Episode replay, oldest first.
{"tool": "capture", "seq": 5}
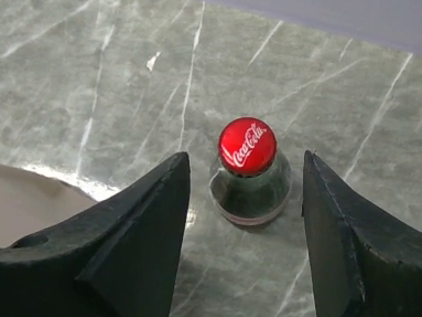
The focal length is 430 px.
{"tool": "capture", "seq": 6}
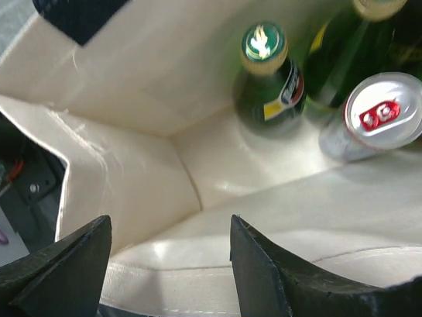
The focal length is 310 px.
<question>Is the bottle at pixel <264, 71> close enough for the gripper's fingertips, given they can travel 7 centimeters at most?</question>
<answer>nope</answer>
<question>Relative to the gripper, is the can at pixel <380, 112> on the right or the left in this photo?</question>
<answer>right</answer>
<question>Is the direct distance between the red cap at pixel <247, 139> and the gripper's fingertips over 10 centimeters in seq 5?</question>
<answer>nope</answer>
